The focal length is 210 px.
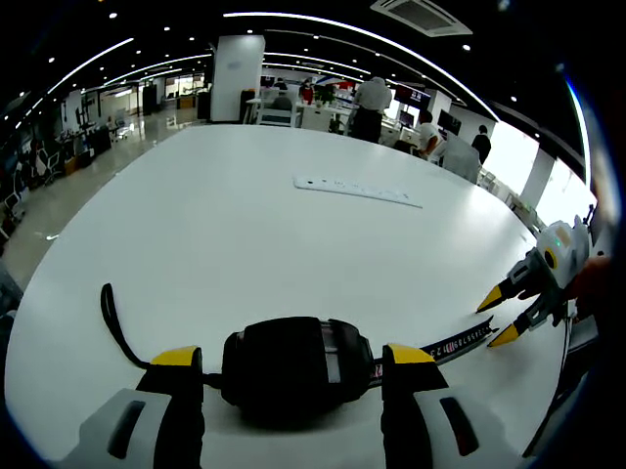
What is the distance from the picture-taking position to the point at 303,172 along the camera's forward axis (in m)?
0.422

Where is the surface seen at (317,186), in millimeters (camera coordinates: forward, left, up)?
(381, -32, 114)

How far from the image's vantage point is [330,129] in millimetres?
2788

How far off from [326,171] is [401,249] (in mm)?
258

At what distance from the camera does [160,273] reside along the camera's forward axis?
0.611 ft

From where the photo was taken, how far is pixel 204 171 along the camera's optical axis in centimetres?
37.0

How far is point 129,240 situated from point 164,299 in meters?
0.118

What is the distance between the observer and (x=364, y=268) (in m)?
0.241

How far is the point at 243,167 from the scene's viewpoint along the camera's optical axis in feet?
1.314

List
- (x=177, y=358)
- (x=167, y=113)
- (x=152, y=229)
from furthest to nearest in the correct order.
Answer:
1. (x=167, y=113)
2. (x=152, y=229)
3. (x=177, y=358)

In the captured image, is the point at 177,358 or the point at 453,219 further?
the point at 453,219

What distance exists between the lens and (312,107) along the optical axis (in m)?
2.503

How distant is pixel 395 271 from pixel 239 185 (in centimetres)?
28.3

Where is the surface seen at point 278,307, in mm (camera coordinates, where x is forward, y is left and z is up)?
(186, 20, -56)

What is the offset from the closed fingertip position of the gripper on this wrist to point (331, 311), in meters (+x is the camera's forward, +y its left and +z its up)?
(0.076, -0.026, -0.003)

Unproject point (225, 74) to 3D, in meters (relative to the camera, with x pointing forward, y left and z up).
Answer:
(3.420, 1.761, 4.046)

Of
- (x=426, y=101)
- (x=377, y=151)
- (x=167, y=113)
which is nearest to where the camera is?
(x=377, y=151)

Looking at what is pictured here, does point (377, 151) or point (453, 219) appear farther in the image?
point (377, 151)

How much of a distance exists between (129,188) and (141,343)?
32.8 cm

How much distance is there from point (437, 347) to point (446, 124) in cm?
452.0

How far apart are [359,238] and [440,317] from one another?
0.153 m

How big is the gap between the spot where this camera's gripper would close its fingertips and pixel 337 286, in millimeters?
107

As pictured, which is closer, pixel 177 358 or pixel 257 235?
pixel 177 358

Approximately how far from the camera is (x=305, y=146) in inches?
23.14

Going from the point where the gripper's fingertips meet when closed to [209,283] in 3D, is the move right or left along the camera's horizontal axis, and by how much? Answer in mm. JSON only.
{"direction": "left", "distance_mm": 93}

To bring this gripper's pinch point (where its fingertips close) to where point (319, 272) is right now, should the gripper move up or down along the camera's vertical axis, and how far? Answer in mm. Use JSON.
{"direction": "up", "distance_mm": 31}

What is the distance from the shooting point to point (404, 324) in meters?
0.188
